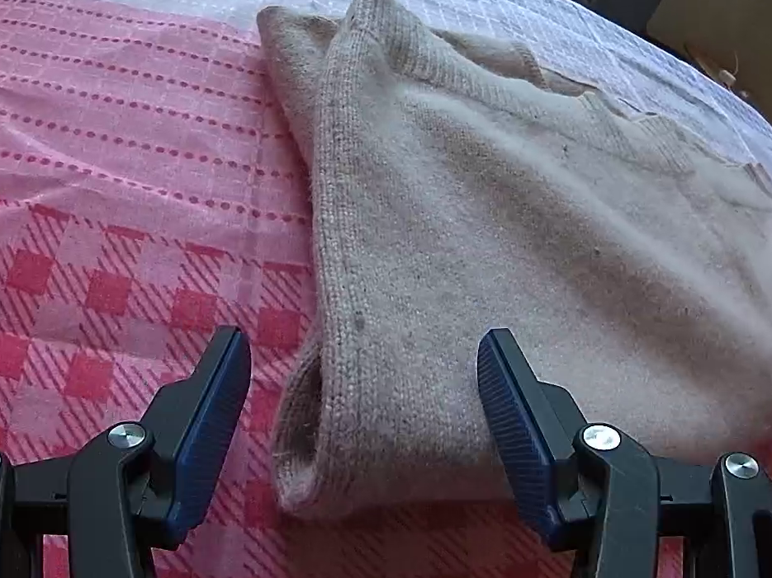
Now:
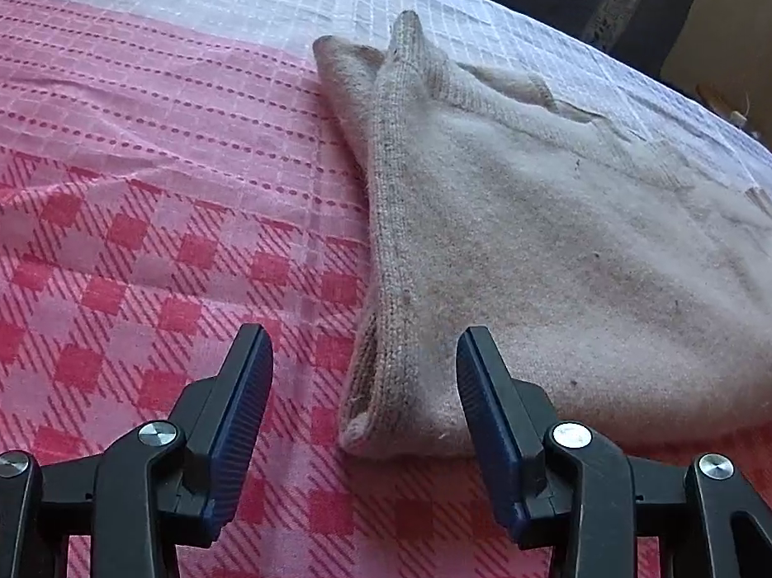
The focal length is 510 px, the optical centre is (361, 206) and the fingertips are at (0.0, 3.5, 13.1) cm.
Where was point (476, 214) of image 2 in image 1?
[448, 213]
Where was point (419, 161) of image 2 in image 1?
[377, 151]
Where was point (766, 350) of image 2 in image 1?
[771, 366]
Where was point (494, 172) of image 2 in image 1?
[469, 157]
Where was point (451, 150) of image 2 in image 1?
[416, 135]
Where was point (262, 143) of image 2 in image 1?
[192, 142]
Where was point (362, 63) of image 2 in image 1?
[311, 38]
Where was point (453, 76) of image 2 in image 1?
[423, 44]
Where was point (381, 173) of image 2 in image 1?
[327, 169]
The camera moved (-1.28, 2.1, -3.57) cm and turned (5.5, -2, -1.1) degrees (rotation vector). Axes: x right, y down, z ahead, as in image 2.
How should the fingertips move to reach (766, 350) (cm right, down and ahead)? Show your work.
In image 1: (771, 366)
Lens distortion: too large to triangulate
Estimated depth ≈ 19.6 cm
Right of the camera ≈ 21.3 cm
Down from the camera ≈ 7.5 cm
Offset = (right, down, depth) − fingertips = (21.3, 7.5, 19.6) − (0.0, 3.5, 13.1) = (21.3, 4.0, 6.5) cm
Between the fingers? no
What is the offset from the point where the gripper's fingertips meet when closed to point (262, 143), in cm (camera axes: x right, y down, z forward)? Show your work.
In image 1: (192, 142)
Lens distortion: too large to triangulate
Estimated depth ≈ 22.2 cm
Right of the camera = (x − centre x) × depth / focal length = (262 − 361) × 22.2 / 510 = -4.3 cm
Down from the camera = (y − centre y) × depth / focal length = (143 − 206) × 22.2 / 510 = -2.7 cm
Offset = (right, down, depth) − fingertips = (-4.3, -2.7, 22.2) − (0.0, 3.5, 13.1) = (-4.3, -6.2, 9.1) cm
Between the fingers? no
